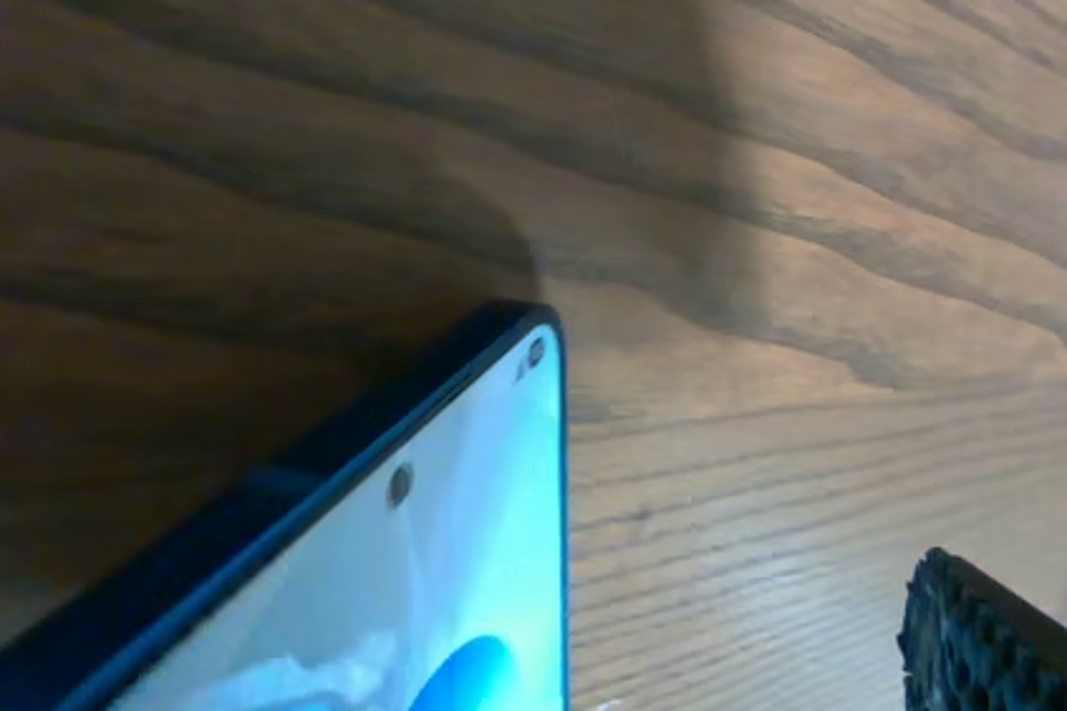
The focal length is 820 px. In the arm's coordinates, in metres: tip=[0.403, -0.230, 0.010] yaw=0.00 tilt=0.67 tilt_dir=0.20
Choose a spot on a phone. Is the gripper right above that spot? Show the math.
Phone: at (334, 624)
Where the gripper would land: (553, 548)
Error right in the image ≈ -0.032 m
Error up in the image ≈ 0.016 m, after correcting for the viewing angle (in raw pixels, the point is below the landing spot)
Image right, in the arm's axes = (cos(yaw), sin(yaw)) = (cos(0.00), sin(0.00)) = (1.000, 0.000)
Image up, in the arm's axes = (-sin(yaw), cos(yaw)) = (0.000, 1.000)
Move = error right × image right + error up × image up = -0.032 × (1.000, 0.000) + 0.016 × (0.000, 1.000) = (-0.032, 0.016) m
Target = tip + move = (0.403, -0.230) + (-0.032, 0.016) = (0.371, -0.214) m
Distance to move = √((-0.032)² + 0.016²) = 0.036 m
Lined up (within 0.02 m)? 0.036 ≥ 0.02, so no
